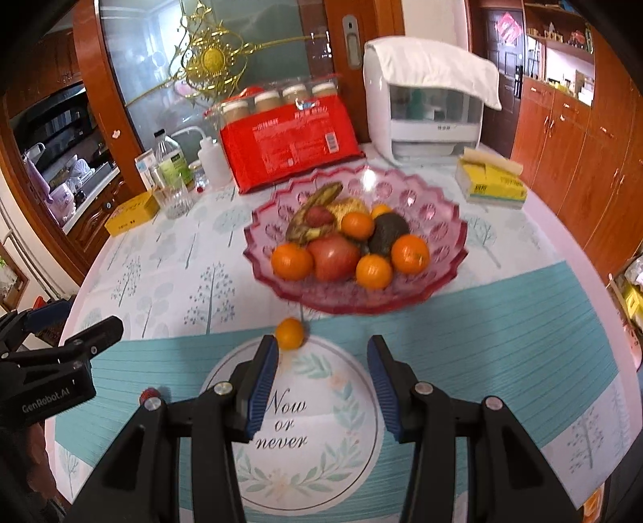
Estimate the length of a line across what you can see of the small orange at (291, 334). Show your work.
Physical size ≈ 3.4 cm
Opposite edges: (284, 319), (297, 348)
Size in pixels = √((297 - 284)² + (348 - 319)²) = 32 px
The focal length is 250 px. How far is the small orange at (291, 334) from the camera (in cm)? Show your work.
Depth = focal length · physical size / size in pixels = 250 · 3.4 / 32 = 26.6 cm
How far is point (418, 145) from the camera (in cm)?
44.8
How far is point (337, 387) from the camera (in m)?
0.231
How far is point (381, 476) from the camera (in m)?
0.166
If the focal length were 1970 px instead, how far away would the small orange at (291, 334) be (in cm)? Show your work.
Depth = focal length · physical size / size in pixels = 1970 · 3.4 / 32 = 209.3 cm
